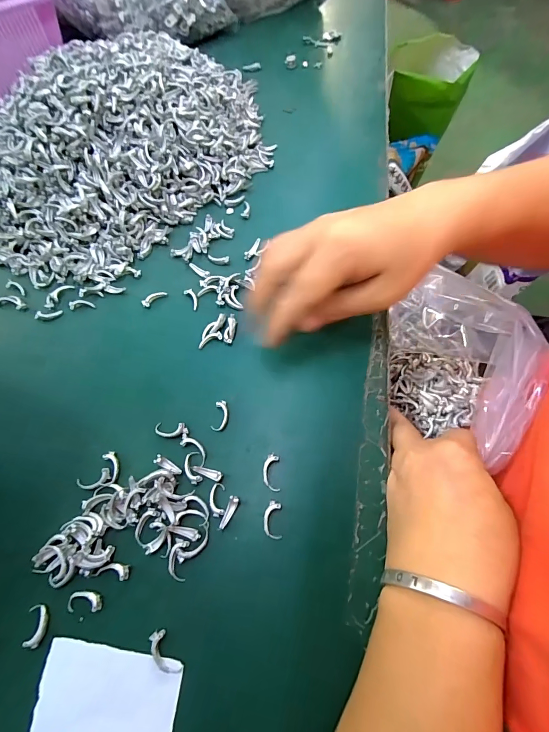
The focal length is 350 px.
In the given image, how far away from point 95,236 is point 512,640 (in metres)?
0.38

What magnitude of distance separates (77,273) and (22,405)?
0.380 ft

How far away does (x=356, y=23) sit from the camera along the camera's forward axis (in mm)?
440

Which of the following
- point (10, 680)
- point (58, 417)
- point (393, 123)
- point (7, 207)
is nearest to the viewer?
point (10, 680)

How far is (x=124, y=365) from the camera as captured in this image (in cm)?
26.7

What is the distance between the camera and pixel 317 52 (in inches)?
16.20

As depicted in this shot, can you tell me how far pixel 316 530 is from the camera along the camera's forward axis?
0.22m

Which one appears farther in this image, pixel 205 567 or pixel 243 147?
pixel 243 147

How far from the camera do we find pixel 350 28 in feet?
1.42

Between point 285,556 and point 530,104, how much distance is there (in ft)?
6.20

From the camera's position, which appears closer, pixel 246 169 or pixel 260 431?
pixel 260 431

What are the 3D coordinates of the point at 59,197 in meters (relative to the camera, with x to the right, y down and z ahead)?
(-0.182, -0.143, 0.298)

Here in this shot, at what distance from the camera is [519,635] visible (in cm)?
15.0

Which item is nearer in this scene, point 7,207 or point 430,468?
point 430,468

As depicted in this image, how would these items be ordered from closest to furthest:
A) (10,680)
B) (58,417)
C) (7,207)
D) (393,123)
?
(10,680) → (58,417) → (7,207) → (393,123)

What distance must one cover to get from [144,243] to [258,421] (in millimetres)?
191

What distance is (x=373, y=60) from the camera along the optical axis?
0.40m

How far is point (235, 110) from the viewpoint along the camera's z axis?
34.9cm

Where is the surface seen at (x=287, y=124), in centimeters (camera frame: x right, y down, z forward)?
(1.4, -25.1, 36.5)

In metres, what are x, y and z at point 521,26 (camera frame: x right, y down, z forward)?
(0.995, -1.366, 1.414)

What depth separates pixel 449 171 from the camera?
1.44 m

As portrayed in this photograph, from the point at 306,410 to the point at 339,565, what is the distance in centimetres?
9.7

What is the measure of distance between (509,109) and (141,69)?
164.9cm
